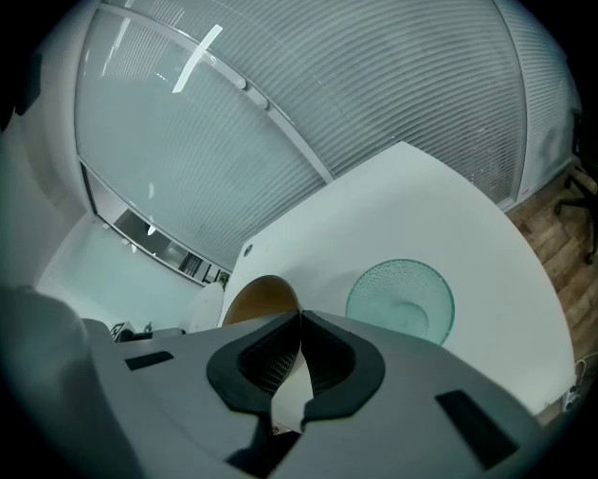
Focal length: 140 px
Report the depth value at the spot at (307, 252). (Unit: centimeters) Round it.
34 cm.

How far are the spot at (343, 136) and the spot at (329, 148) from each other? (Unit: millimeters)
65 mm.

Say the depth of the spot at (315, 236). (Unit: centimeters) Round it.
36 cm.

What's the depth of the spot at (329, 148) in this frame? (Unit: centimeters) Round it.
45 cm.

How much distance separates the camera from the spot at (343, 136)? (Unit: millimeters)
410 mm.

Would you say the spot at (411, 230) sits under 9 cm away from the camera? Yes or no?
No.

